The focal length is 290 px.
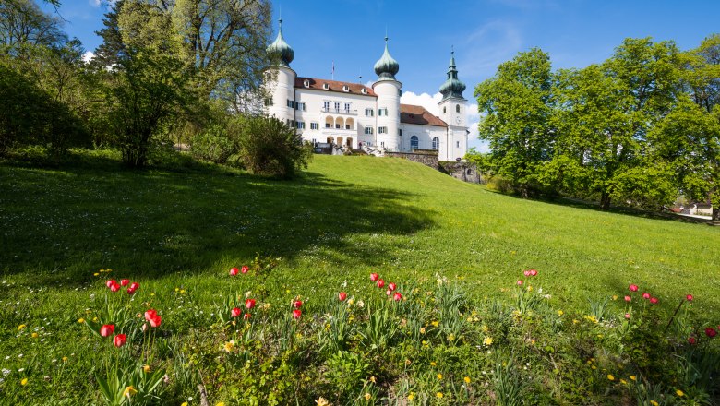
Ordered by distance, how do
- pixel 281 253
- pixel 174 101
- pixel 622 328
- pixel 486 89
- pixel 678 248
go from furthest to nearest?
pixel 486 89
pixel 174 101
pixel 678 248
pixel 281 253
pixel 622 328

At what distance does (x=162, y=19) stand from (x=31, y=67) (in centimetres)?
1272

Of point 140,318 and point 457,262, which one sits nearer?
point 140,318

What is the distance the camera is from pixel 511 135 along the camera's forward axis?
80.3ft

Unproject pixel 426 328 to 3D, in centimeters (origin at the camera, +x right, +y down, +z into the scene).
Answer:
(64, 121, 283)

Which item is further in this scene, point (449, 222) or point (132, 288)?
point (449, 222)

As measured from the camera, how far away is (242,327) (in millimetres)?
2646

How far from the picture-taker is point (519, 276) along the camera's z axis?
16.4 ft

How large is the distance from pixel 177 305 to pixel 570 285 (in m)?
5.64

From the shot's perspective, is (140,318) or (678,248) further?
(678,248)

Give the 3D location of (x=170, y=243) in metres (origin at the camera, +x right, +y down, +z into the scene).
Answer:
(-3.16, 0.67, 4.87)

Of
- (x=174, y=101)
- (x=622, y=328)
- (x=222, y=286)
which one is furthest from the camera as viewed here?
(x=174, y=101)

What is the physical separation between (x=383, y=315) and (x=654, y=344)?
2277mm

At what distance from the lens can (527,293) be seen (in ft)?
10.4

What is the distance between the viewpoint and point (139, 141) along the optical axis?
475 inches

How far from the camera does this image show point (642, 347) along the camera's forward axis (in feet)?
7.99

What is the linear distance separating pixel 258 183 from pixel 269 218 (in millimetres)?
6249

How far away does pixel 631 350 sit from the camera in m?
2.40

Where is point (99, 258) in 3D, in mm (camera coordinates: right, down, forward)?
(-3508, 751, 3926)

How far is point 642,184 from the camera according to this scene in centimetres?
1941

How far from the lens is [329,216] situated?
8070 mm

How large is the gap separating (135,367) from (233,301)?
90cm

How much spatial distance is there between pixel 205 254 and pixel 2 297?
200 cm
